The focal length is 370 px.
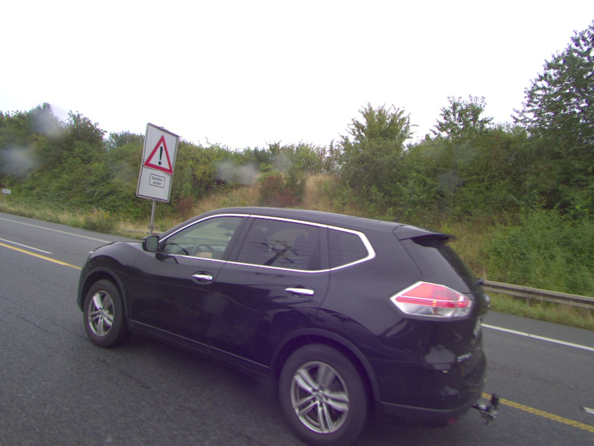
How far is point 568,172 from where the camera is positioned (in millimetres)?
16487

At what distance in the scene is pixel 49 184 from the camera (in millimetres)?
35732

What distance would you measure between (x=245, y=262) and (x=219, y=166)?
27.2m

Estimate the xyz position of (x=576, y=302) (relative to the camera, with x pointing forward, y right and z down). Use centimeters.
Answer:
(970, 762, 209)

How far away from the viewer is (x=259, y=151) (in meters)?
32.8

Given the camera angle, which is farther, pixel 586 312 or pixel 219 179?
pixel 219 179

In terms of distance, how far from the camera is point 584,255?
41.3 ft

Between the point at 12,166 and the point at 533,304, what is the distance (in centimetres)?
5562

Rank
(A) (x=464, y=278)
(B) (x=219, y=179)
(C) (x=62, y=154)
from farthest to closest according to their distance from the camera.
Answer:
1. (C) (x=62, y=154)
2. (B) (x=219, y=179)
3. (A) (x=464, y=278)

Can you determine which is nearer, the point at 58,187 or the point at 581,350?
the point at 581,350

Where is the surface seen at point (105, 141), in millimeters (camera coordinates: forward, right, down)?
(38502, -19604, -8002)

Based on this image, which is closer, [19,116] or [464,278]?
[464,278]

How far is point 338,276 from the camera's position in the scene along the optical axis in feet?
8.83

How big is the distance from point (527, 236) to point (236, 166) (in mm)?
20593

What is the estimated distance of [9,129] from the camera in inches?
1915

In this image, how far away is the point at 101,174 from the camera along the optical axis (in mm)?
31139

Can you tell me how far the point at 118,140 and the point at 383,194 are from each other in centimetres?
3001

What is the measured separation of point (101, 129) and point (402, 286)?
46073 mm

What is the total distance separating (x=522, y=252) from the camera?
13956 mm

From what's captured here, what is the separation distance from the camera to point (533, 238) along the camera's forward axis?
13909 millimetres

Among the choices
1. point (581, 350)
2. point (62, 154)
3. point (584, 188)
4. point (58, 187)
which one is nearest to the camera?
point (581, 350)

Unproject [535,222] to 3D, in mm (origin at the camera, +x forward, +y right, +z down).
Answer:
(14638, 9739, -17)

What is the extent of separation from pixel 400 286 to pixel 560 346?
6.40m
